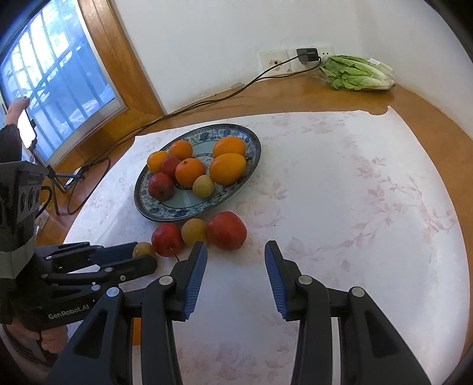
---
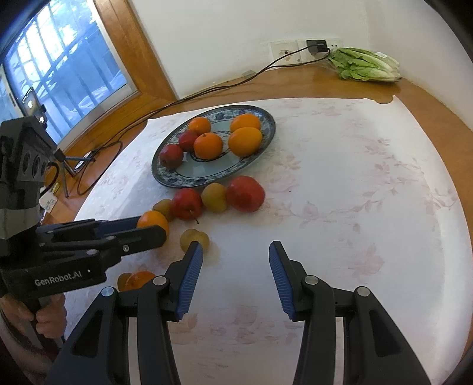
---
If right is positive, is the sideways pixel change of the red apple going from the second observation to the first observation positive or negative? negative
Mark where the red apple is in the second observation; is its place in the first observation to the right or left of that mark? left
